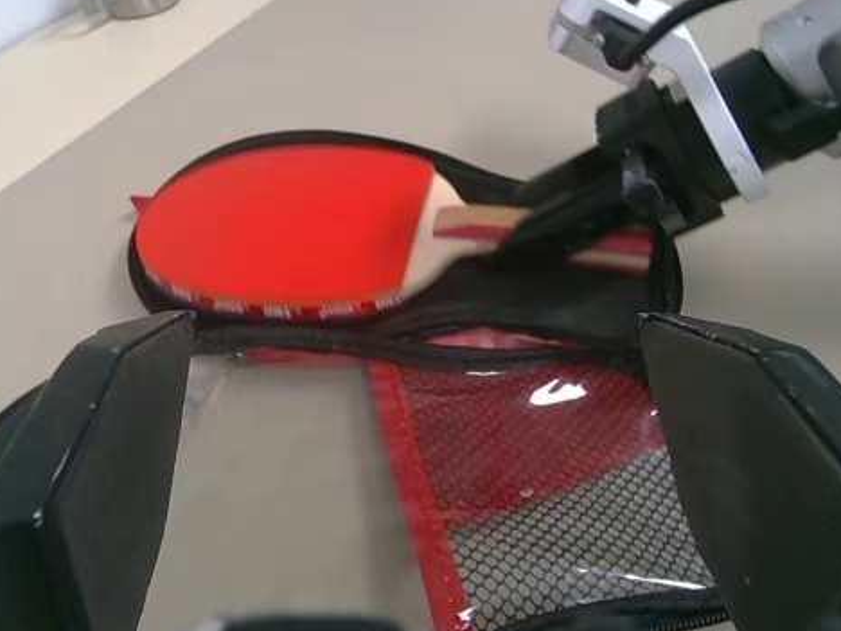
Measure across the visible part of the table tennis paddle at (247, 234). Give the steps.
Actual size ≈ 14.6 cm
Edges: (135, 240), (433, 225)
Apparent size = √((433 − 135)² + (240 − 225)²) = 298 px
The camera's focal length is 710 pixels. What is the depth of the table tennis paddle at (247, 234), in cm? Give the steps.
Depth = focal length × actual size ÷ apparent size = 710 × 14.6 ÷ 298 = 34.8 cm
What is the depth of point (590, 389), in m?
0.265
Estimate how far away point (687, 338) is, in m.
0.091
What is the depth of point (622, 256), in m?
0.302
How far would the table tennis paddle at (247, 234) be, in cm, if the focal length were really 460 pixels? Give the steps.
Depth = focal length × actual size ÷ apparent size = 460 × 14.6 ÷ 298 = 22.5 cm
